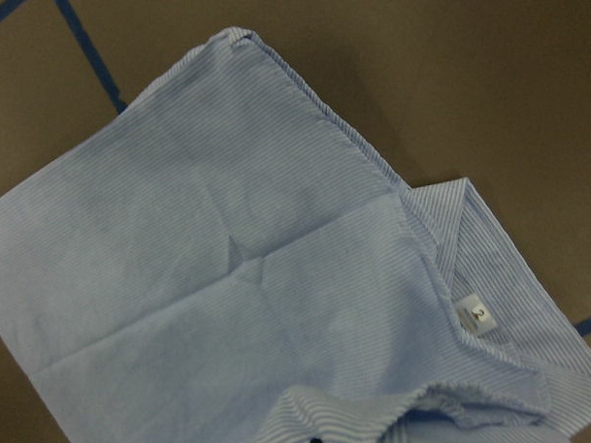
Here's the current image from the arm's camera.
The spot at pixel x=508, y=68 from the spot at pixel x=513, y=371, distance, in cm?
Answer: around 19.2 cm
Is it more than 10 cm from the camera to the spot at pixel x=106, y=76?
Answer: yes
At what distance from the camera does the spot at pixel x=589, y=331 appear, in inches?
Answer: around 11.4 in
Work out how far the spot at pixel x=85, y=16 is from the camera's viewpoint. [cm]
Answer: around 32.2 cm
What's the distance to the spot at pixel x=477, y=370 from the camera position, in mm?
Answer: around 289 mm
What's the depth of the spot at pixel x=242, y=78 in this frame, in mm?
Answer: around 296 mm
